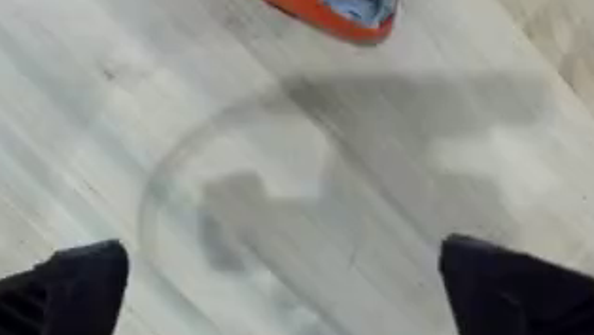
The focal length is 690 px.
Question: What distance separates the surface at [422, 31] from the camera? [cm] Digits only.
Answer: 44.8

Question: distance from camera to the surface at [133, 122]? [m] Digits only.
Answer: 0.453

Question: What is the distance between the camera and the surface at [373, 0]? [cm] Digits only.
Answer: 40.6

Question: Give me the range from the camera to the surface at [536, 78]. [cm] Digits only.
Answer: 45.4

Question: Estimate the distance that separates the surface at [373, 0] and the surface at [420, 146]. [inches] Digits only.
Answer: 4.1

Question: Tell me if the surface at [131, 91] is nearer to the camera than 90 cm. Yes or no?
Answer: yes

